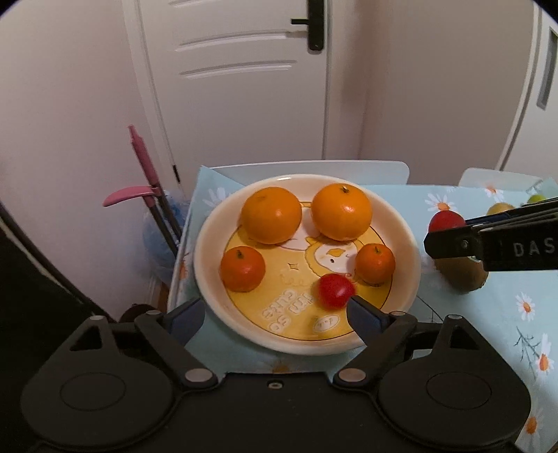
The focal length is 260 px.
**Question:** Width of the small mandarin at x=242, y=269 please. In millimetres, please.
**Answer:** 39 millimetres

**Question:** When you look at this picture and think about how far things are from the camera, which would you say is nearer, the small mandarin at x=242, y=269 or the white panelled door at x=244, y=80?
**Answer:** the small mandarin

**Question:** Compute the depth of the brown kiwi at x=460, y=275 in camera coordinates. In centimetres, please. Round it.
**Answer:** 21 centimetres

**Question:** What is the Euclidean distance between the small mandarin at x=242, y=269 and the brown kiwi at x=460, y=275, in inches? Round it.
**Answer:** 8 inches

